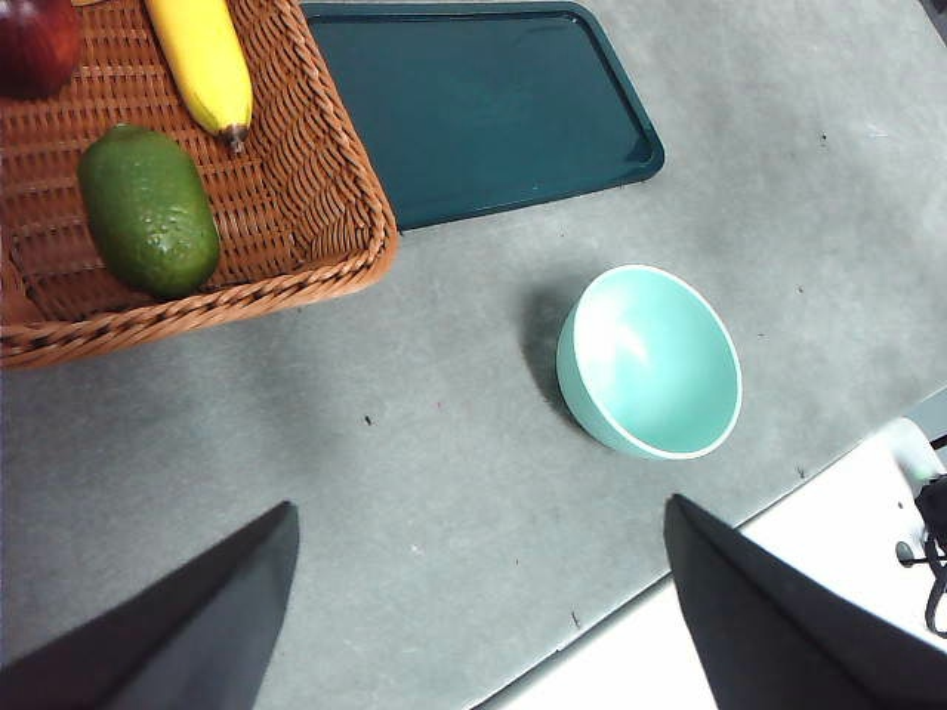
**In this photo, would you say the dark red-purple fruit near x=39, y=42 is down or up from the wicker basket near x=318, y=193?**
up

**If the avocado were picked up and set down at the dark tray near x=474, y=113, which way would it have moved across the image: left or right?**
right

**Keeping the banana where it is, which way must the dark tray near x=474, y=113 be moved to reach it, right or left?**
left

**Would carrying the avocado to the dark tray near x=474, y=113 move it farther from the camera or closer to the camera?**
farther

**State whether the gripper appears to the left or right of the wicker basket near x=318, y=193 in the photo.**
right

